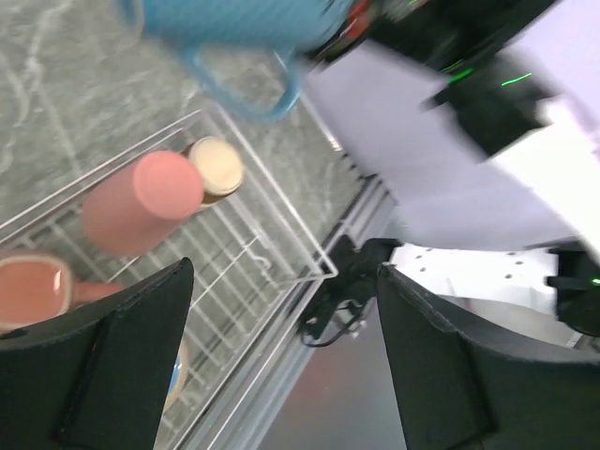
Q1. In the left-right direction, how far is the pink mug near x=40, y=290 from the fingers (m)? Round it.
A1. Just about 0.17 metres to the left.

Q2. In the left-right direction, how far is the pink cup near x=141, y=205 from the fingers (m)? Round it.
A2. Just about 0.12 metres to the left.

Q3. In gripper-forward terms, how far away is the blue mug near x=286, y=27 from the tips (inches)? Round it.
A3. 5 inches from the fingertips.

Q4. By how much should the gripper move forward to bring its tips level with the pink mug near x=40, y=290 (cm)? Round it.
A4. 4 centimetres or so.

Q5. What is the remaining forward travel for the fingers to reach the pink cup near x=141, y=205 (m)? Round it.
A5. About 0.11 metres.

